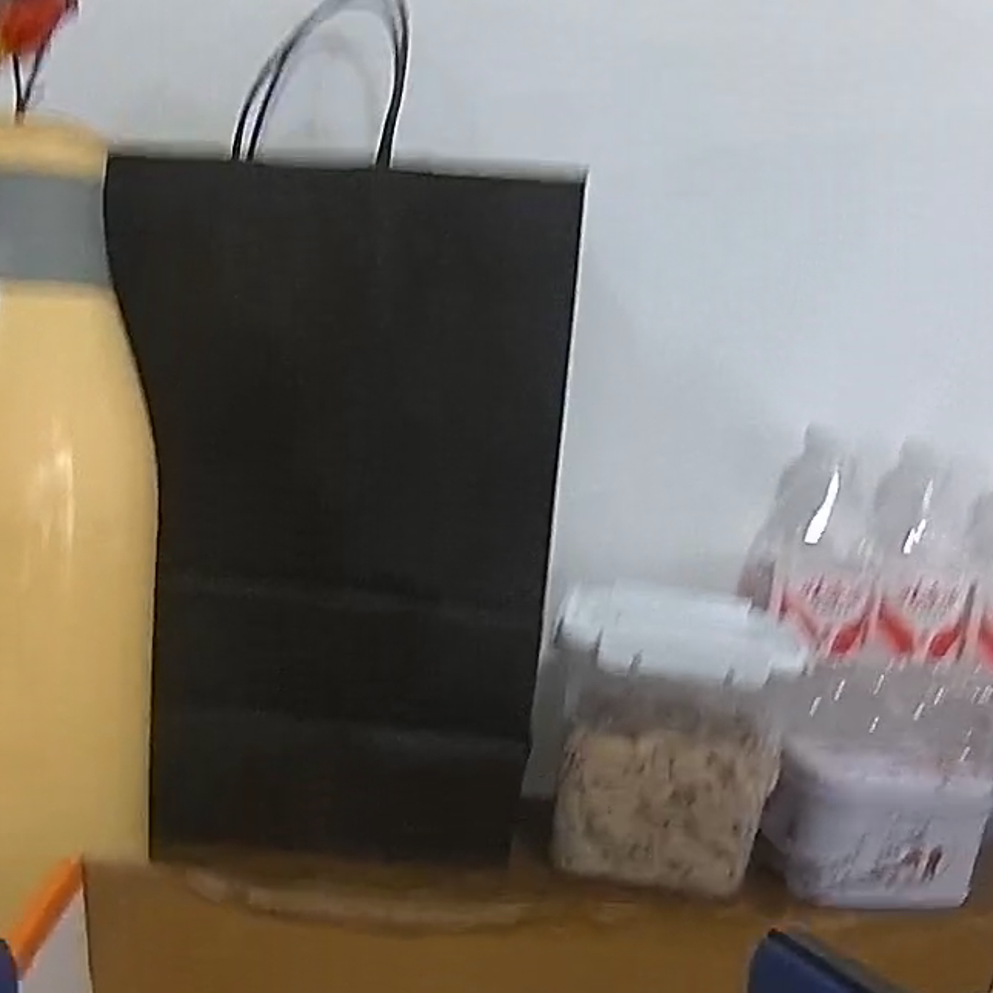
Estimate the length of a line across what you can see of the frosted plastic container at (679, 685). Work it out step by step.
Real size ~ 10.3 cm
Edge pixels: (566, 720), (777, 757)
Size in the image = sqrt((777 - 566)**2 + (757 - 720)**2) = 214 px
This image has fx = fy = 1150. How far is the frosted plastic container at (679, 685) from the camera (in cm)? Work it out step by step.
Distance = focal length * real size / size in the image = 1150 * 10.3 / 214 = 55.4 cm
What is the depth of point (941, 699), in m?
0.591
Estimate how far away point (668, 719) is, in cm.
51.9
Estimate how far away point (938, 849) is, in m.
0.530
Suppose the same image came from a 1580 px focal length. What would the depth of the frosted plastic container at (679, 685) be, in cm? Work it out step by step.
Distance = focal length * real size / size in the image = 1580 * 10.3 / 214 = 76.0 cm
